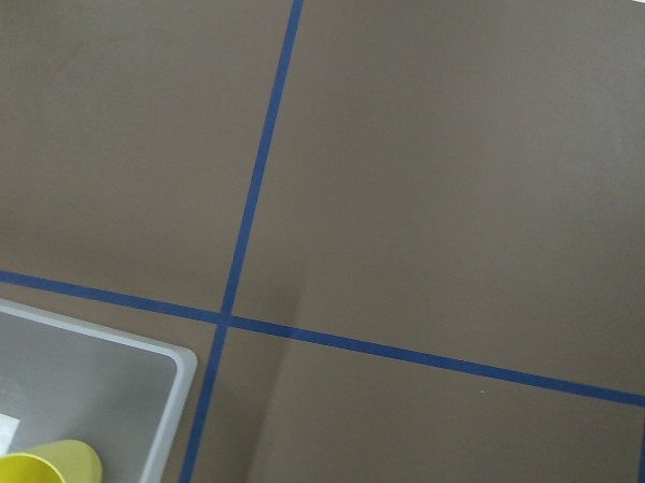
Prompt: Would pixel (537,298) be more than 20 centimetres from the camera in this shot? (Y/N)
Response: Y.

Prompt: How long would a straight line from pixel (479,97) to pixel (316,420) be, in cm? No need to be exact.
Response: Approximately 34 centimetres.

Prompt: Please tell me the depth of pixel (204,432) as seen from the camera. Measure in cm. No need to be exact.
Response: Approximately 43 centimetres.

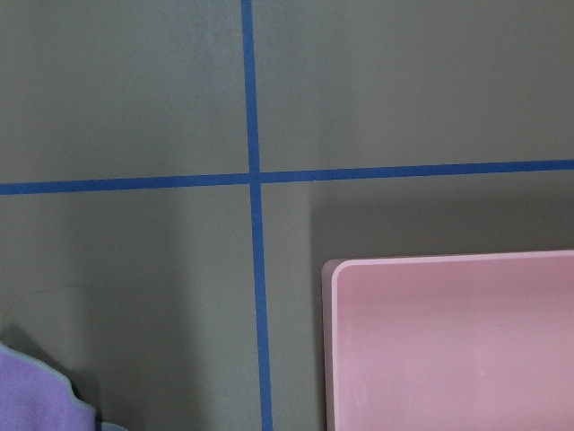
Prompt: Would pixel (64,328) be more than 60 centimetres from the camera in this shot? (Y/N)
Response: N.

Prompt: How long would a straight line from pixel (103,15) to pixel (225,33) be, in cm? No need to be exact.
Response: Approximately 11 centimetres.

Prompt: Please tell me the depth of pixel (366,114) as seen from the camera. Measure in cm. No need to be exact.
Response: Approximately 39 centimetres.

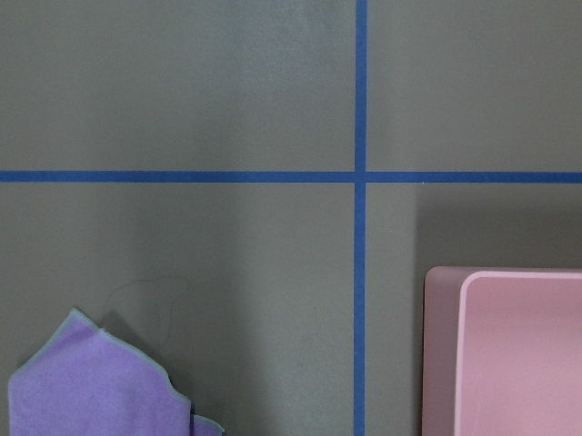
Prompt: Would pixel (346,104) be more than 30 centimetres from the camera in this shot? (Y/N)
Response: Y.

Prompt: How long would a straight line from pixel (523,103) to pixel (168,108) be, in cm? No need to be exact.
Response: Approximately 32 centimetres.

Prompt: Please tell me the depth of pixel (85,169) as seen from the camera. Measure in cm. No need to be exact.
Response: Approximately 37 centimetres.

